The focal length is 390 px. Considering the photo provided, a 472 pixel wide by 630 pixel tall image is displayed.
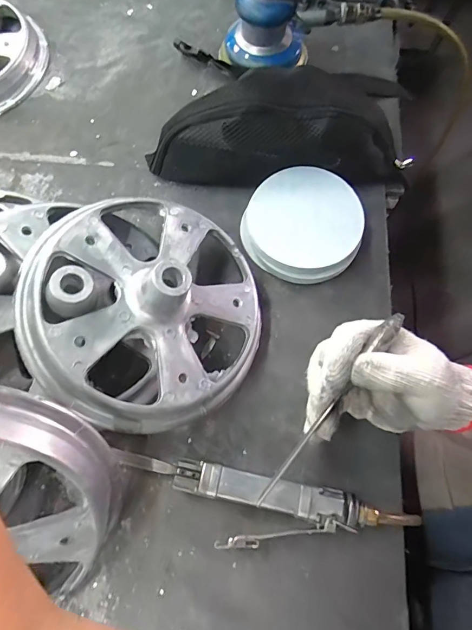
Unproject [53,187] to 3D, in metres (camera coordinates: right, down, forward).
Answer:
(-0.214, -0.151, 0.452)

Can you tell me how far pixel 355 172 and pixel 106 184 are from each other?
0.287 meters

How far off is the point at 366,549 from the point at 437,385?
16.0cm

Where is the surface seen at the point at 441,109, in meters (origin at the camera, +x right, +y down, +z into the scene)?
(0.723, -0.721, 1.303)

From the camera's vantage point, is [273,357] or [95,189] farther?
[95,189]

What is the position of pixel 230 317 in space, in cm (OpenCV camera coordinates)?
(-0.5, 0.1, 35.9)

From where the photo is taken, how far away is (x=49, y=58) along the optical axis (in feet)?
1.674

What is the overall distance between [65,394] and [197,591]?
0.195 m

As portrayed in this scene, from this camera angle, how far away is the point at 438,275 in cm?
113.1

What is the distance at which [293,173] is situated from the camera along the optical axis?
0.409m

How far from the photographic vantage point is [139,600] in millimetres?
335

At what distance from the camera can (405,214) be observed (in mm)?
1083

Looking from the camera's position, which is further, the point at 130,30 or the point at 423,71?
the point at 423,71

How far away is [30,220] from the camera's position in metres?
0.342

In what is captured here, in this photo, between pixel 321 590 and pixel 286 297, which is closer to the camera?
pixel 321 590

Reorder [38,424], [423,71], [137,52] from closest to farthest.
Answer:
1. [38,424]
2. [137,52]
3. [423,71]

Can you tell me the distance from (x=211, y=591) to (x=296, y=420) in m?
0.154

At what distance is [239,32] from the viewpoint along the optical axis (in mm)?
460

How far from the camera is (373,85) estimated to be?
1.499 feet

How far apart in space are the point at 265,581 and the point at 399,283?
952 millimetres

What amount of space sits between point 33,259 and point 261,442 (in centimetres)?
25.6

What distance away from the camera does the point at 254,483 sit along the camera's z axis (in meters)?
0.336

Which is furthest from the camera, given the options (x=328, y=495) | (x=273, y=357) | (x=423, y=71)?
(x=423, y=71)
